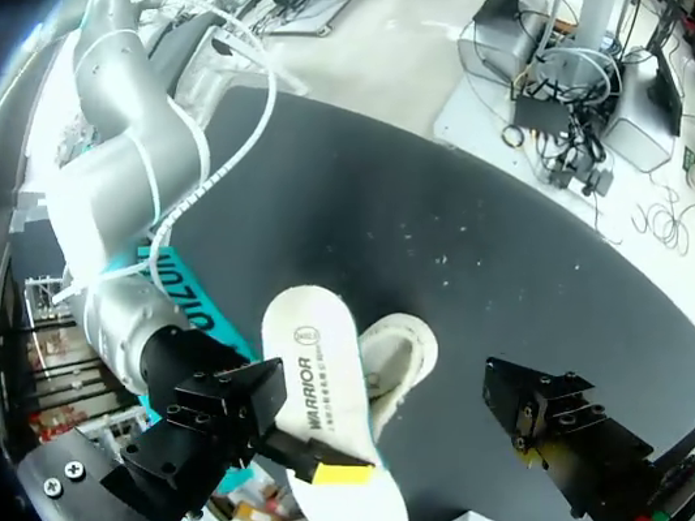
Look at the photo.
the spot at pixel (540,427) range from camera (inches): 2.1
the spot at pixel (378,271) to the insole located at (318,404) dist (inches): 6.8
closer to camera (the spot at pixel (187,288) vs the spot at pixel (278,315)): spot at pixel (278,315)
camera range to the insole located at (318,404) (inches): 6.1
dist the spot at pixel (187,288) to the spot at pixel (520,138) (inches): 40.8
